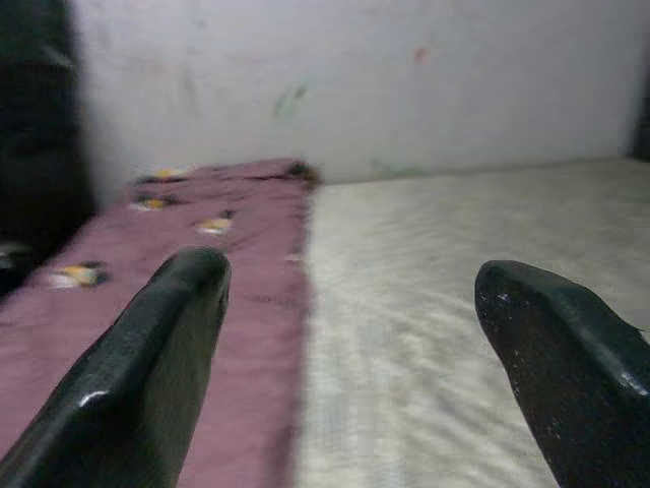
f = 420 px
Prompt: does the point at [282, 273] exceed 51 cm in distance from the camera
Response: yes

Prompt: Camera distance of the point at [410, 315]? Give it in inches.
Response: It's about 28.3 in away.

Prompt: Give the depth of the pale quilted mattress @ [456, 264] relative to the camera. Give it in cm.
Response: 86.0 cm.

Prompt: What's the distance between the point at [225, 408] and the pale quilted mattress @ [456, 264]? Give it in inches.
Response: Estimated: 21.4 in.

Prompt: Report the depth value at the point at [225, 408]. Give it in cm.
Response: 53.0 cm.

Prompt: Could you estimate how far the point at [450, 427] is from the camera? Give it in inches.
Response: 20.0 in or so.

